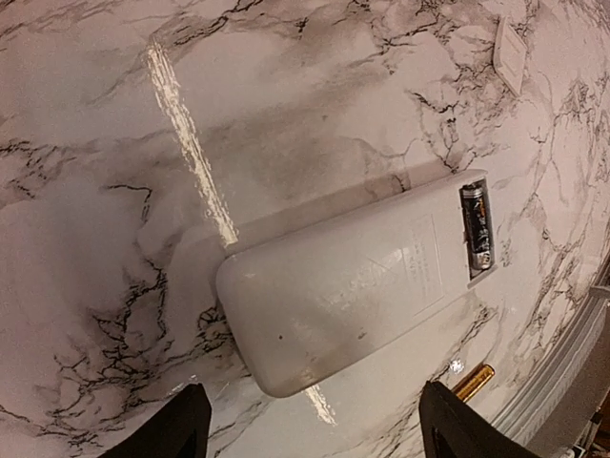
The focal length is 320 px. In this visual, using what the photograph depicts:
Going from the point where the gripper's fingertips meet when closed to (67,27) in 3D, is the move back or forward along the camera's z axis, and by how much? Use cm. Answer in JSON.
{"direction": "back", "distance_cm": 2.1}

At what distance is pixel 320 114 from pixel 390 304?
0.247ft

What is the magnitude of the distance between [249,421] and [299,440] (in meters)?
0.029

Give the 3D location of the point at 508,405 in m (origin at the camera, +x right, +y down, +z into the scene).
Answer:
(0.169, 0.145, 0.214)

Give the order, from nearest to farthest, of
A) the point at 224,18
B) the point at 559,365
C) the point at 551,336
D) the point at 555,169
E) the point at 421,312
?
the point at 224,18, the point at 421,312, the point at 555,169, the point at 551,336, the point at 559,365

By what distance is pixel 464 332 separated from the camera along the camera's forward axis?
6.52 inches

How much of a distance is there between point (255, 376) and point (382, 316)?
50 mm

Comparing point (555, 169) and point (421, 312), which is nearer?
point (421, 312)

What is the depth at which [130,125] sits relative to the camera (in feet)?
0.289

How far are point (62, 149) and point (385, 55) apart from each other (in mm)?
130

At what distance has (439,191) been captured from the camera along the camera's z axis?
11.9cm

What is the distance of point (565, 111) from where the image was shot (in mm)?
202

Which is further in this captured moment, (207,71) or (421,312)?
(421,312)

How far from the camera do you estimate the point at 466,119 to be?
0.147m

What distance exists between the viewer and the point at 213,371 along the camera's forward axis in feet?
0.359

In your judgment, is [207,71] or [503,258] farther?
[503,258]

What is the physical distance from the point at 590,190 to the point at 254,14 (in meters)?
0.338

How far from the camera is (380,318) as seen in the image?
4.49 inches

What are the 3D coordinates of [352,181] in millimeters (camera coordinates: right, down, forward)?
(16, -21, 123)

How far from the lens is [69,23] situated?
0.235 ft

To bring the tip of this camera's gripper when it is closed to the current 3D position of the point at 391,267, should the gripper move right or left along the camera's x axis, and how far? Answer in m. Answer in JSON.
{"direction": "right", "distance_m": 0.028}

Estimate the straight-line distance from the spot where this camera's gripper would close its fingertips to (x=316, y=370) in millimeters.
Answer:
14

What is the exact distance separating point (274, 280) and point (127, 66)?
0.282 feet

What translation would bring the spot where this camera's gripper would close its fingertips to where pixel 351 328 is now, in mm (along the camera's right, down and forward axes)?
(13, -21, 16)

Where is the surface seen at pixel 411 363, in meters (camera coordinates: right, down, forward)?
(0.051, 0.065, 0.150)

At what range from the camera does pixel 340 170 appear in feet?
0.395

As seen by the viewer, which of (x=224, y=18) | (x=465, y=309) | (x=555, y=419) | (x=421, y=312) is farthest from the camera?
(x=555, y=419)
